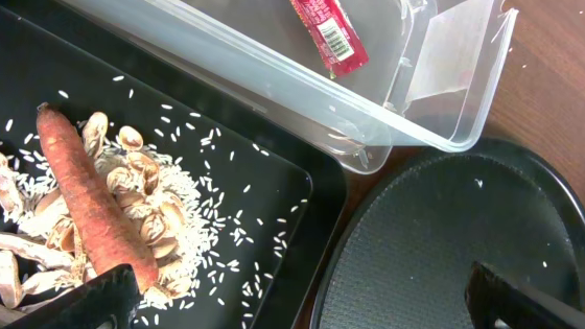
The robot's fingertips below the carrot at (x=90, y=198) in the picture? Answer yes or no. Yes.
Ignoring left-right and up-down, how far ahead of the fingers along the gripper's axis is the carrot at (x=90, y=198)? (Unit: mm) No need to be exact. 94 millimeters.
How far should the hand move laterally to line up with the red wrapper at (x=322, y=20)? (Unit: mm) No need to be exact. Right 14 millimeters.
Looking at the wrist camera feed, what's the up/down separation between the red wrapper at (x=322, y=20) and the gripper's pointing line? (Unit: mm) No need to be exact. Up 55 millimeters.
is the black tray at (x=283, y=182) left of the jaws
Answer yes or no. Yes.
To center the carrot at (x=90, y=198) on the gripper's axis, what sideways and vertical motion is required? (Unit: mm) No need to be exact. Left 123 millimeters and down 32 millimeters.
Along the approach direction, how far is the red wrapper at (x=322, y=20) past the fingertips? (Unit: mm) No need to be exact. 218 millimeters.
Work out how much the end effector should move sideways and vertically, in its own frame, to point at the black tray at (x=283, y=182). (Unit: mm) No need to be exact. Left 16 millimeters and down 59 millimeters.
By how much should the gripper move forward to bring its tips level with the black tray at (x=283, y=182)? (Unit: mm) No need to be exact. 160 millimeters.
